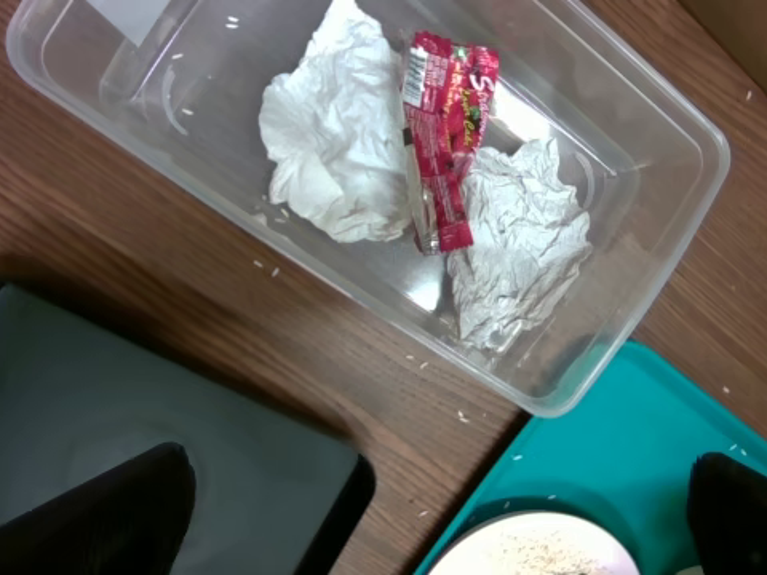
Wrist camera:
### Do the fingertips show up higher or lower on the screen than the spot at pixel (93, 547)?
higher

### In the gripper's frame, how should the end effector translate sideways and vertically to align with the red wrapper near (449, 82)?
right: 4 millimetres; up: 46 millimetres

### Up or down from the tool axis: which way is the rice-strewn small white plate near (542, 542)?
down

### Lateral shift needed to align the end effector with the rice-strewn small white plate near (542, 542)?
right: 76 millimetres

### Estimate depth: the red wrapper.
324 millimetres

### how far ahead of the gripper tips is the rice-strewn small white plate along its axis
197 millimetres

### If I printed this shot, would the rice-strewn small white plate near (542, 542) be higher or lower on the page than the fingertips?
lower

